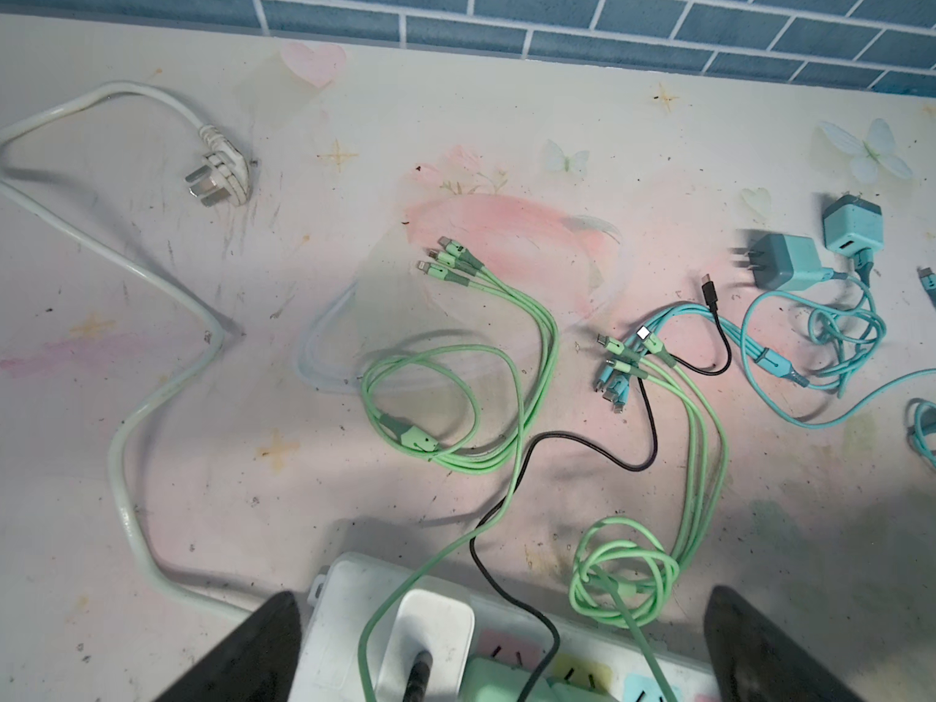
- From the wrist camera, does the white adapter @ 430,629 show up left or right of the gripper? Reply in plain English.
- The white adapter @ 430,629 lies to the gripper's left.
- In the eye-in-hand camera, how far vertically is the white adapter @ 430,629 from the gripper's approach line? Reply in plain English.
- On the wrist cam picture, the white adapter @ 430,629 is away from where the fingers aim, vertically, by 8 cm down.
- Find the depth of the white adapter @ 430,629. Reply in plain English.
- Seen from the camera, the white adapter @ 430,629 lies at a depth of 17 cm.
